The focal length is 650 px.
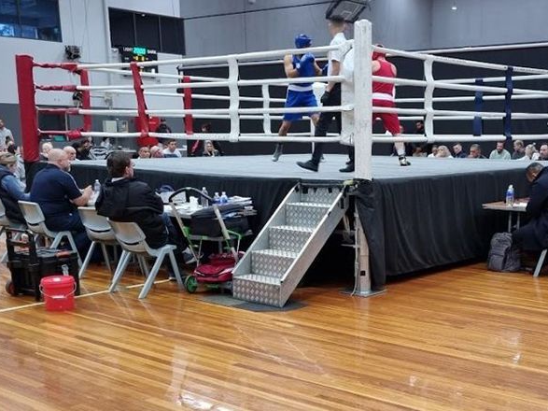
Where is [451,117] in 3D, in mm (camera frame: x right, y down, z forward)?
(1909, -950, 6910)

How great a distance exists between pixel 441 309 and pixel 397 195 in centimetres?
104

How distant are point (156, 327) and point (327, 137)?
1865 millimetres

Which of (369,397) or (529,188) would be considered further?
(529,188)

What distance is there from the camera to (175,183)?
20.0 ft

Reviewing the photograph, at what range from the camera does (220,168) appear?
643 cm

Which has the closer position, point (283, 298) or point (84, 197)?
point (283, 298)

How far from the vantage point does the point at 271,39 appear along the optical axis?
67.4ft

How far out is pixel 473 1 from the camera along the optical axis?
19317 millimetres

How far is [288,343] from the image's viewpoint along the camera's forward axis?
376 centimetres

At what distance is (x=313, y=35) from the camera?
66.2 ft

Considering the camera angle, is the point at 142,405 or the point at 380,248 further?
the point at 380,248

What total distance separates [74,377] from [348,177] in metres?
2.51

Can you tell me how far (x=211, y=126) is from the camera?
15273 mm

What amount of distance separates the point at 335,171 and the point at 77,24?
44.9 feet

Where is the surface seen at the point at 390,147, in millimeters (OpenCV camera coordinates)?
(2463, -1232, 13603)

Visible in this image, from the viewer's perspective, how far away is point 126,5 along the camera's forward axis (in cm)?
1839

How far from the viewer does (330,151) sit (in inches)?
565

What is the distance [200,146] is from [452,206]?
836cm

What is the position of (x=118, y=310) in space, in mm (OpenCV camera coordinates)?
(-1092, 737, 4611)

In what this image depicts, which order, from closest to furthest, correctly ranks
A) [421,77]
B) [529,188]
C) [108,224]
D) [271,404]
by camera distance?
[271,404], [108,224], [529,188], [421,77]

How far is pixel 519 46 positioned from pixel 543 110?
1.27m

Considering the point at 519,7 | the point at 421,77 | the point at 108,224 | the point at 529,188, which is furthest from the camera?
the point at 519,7
